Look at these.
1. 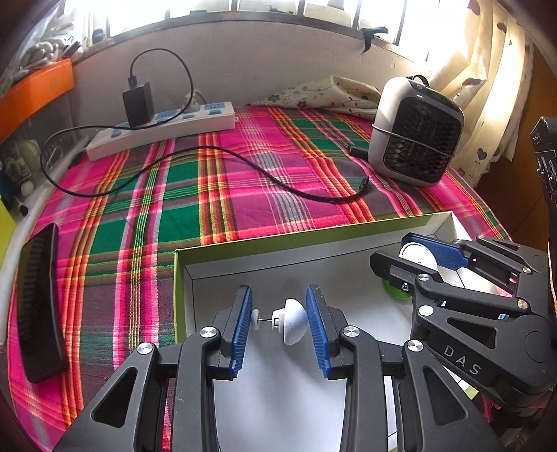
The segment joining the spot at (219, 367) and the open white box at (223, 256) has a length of 7 cm.
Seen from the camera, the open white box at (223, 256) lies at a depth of 12 cm.
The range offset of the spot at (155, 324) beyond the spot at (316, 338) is 3 cm.
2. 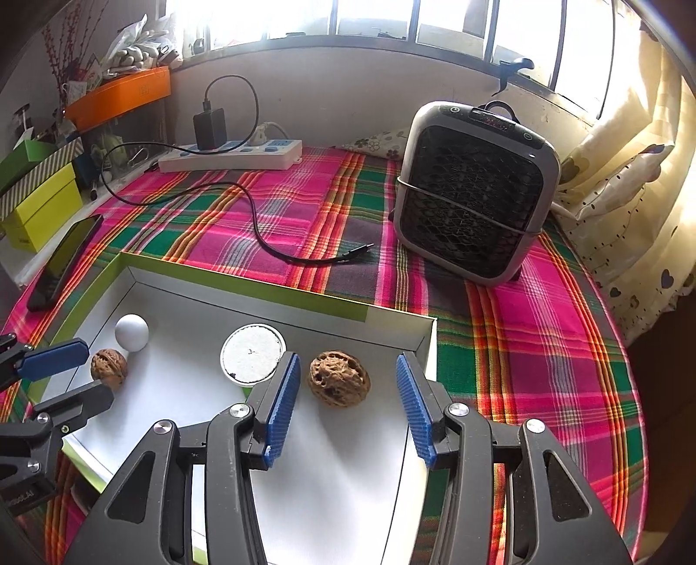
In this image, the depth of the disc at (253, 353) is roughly 12 cm.
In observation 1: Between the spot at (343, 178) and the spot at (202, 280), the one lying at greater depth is the spot at (343, 178).
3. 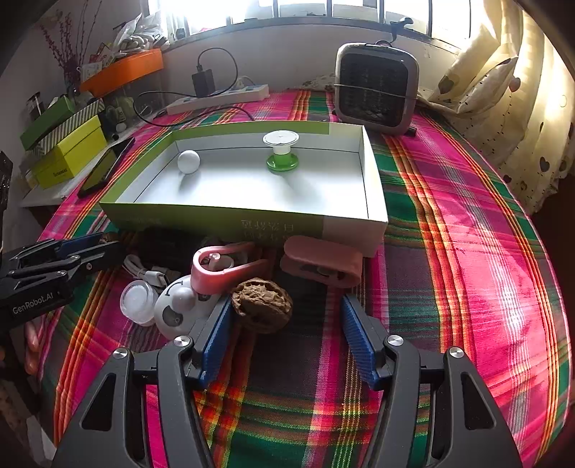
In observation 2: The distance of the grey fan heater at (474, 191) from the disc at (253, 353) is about 17 cm.
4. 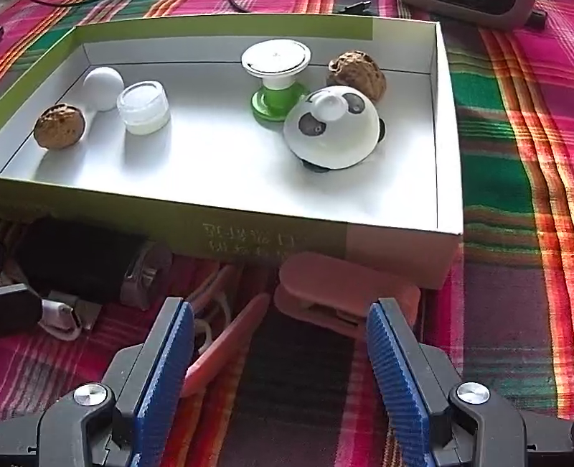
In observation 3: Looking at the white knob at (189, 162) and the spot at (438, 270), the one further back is the white knob at (189, 162).
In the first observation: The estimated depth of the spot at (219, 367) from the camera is 6 cm.
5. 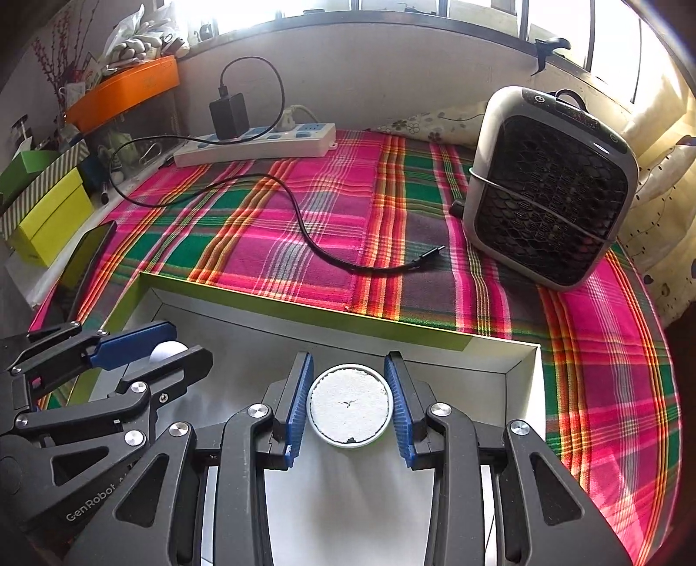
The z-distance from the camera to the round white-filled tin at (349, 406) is 10 cm.
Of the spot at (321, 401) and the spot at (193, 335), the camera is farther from the spot at (193, 335).
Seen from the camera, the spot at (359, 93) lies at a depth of 35 cm.
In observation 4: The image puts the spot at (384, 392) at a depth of 10 cm.
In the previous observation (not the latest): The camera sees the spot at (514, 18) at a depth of 25 cm.
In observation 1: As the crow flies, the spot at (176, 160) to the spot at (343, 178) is 20 cm.
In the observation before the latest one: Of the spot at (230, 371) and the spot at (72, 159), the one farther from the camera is the spot at (72, 159).
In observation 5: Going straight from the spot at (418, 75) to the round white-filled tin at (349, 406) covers 45 cm.
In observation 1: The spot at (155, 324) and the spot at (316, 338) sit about 10 cm from each other.
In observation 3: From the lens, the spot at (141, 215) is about 15 cm away.
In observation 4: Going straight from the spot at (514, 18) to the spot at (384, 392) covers 28 cm.
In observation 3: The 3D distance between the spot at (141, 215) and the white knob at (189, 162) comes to 9 cm.
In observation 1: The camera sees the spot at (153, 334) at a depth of 11 cm.
